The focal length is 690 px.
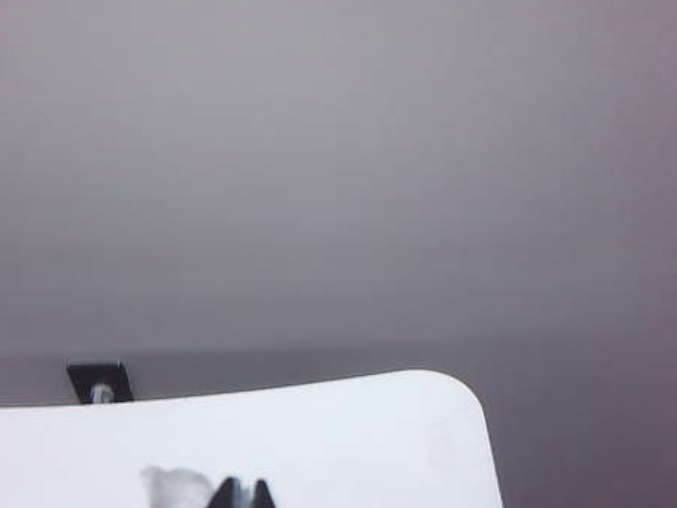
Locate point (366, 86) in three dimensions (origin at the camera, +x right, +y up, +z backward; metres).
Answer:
(0.030, 0.181, -0.738)

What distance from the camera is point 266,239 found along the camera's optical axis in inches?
33.86

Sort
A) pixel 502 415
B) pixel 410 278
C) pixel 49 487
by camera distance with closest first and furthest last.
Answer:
pixel 49 487
pixel 410 278
pixel 502 415

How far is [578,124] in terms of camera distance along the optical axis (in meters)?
0.75

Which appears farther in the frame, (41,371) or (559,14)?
(41,371)

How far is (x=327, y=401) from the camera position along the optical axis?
0.56 meters

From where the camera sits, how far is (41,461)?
53.3 cm

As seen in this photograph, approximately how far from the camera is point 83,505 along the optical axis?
0.50m

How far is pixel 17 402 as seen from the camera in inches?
42.41

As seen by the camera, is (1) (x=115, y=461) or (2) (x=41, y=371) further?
(2) (x=41, y=371)

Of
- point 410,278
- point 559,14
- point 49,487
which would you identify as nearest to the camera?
point 49,487

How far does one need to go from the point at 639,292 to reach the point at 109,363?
0.73 meters

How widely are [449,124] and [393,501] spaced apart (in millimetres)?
426

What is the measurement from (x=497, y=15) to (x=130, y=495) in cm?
55.0

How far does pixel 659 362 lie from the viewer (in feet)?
3.09

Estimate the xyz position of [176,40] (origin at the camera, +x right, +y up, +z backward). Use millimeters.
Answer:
(-172, 227, -713)

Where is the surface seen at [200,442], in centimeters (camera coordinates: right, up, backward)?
(-10.7, -14.6, -53.7)

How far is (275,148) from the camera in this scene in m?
0.79

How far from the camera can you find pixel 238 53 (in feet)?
2.36

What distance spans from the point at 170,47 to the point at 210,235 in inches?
9.55

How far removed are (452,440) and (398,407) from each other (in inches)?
1.98

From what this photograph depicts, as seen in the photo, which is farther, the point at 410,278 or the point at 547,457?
the point at 547,457

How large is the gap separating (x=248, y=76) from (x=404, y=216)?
9.84 inches
